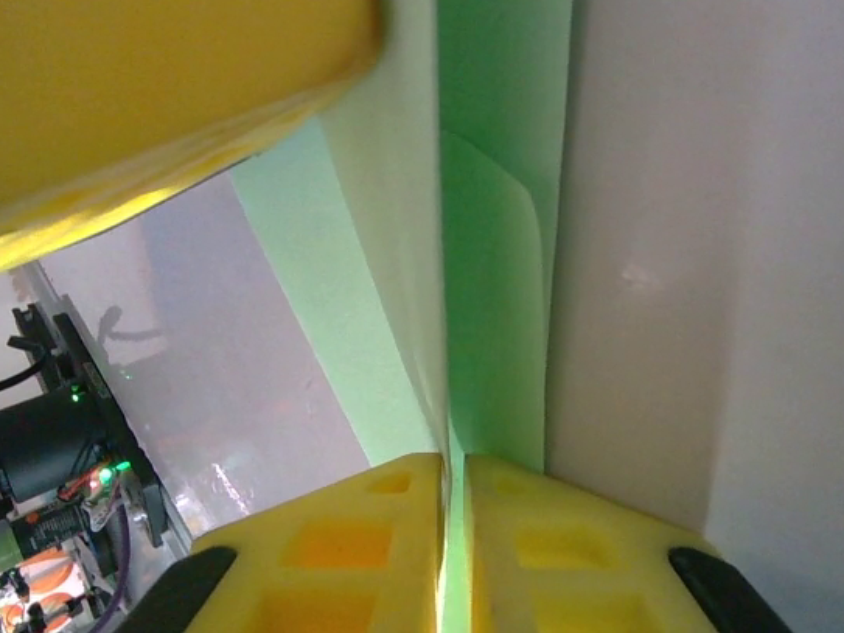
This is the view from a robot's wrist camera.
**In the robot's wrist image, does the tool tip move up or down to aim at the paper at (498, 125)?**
Up.

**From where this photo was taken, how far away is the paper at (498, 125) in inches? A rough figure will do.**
3 inches.

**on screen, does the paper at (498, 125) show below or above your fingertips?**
Above.

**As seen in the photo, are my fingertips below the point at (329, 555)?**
No.

